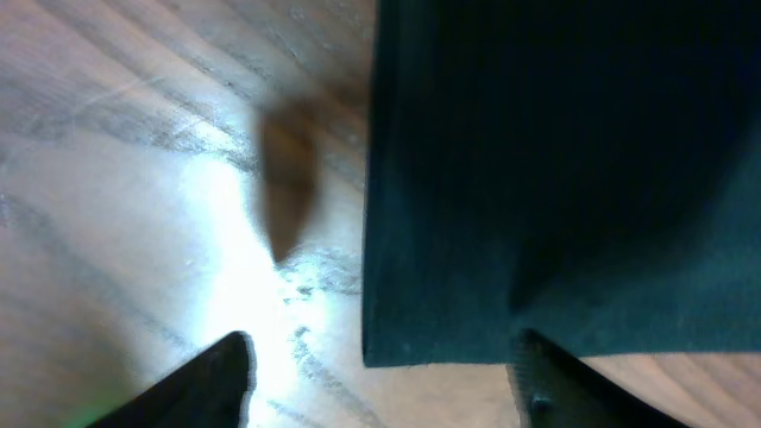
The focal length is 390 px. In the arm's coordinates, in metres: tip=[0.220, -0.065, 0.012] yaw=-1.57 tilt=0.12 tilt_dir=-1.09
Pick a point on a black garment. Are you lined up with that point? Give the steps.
Black garment: at (564, 224)
Where the gripper would land: (373, 299)
Offset right in the image ≈ 0.054 m
Offset up in the image ≈ 0.024 m
Image right, in the arm's axes = (cos(yaw), sin(yaw)) = (cos(-1.57), sin(-1.57)) = (0.001, -1.000)
Image up, in the arm's axes = (-sin(yaw), cos(yaw)) = (1.000, 0.001)
Move = offset right * image right + offset up * image up = 0.054 * (0.001, -1.000) + 0.024 * (1.000, 0.001) = (0.024, -0.054) m
New position = tip + move = (0.220, -0.065) + (0.024, -0.054) = (0.244, -0.119) m
Length of the move = sqrt(0.024^2 + (-0.054)^2) = 0.059 m
Lined up (within 0.02 m)? 0.059 >= 0.02, so no
